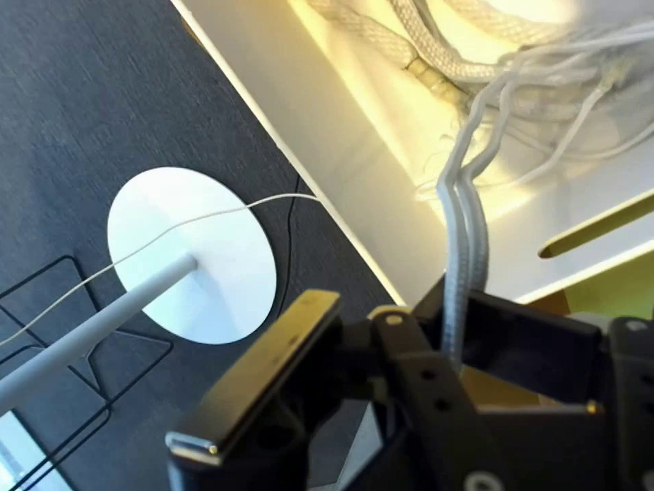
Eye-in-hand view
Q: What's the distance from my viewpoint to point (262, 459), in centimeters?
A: Looks like 8.7 centimeters.
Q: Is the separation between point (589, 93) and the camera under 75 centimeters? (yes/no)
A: yes
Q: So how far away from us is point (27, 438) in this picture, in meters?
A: Looks like 2.193 meters.
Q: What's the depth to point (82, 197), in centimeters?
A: Looks like 160.7 centimeters.
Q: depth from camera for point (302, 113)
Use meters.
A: Depth: 0.392 meters.
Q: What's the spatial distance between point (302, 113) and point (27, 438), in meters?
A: The distance is about 2.360 meters.
